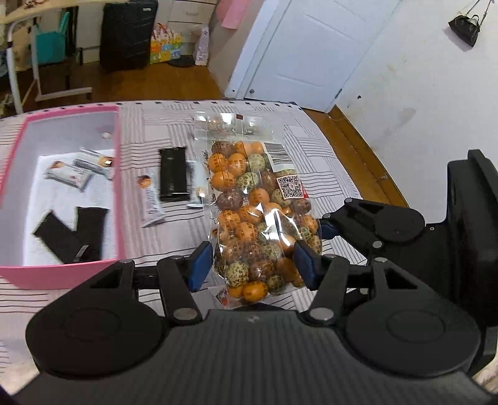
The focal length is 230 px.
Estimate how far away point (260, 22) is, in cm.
108.6
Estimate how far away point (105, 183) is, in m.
0.370
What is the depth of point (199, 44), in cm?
151.3
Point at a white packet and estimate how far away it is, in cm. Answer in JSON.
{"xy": [151, 199], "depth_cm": 36.0}
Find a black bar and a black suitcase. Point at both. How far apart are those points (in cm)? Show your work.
Black bar: at (173, 173), depth ≈ 42.2 cm
Black suitcase: at (128, 34), depth ≈ 107.6 cm
Difference in the image plane ≈ 116.0 cm
Depth difference = 107.6 − 42.2 = 65.4 cm
Total distance = √(difference in the image plane² + depth difference²) = √(116.0² + 65.4²) = 133.2 cm
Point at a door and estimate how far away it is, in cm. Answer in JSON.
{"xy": [311, 50], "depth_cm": 134.2}
